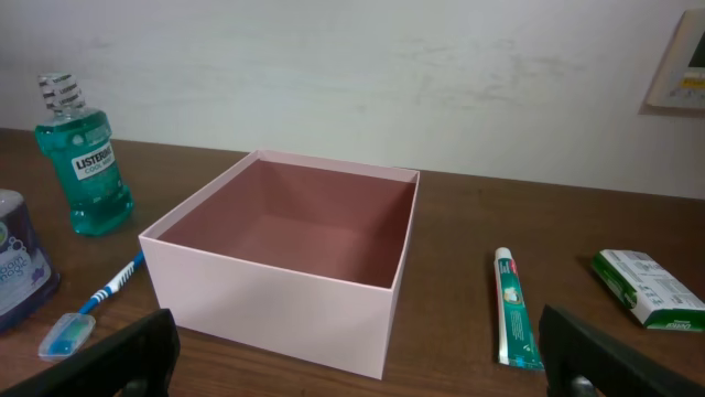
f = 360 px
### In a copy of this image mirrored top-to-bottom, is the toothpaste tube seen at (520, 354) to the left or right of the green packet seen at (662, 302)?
Left

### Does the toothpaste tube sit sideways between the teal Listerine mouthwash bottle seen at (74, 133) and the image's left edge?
No

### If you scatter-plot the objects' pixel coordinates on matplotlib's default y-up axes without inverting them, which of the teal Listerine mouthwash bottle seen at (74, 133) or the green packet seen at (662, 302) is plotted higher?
The green packet

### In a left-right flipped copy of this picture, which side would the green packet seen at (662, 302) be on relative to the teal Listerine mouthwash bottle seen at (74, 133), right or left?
Left

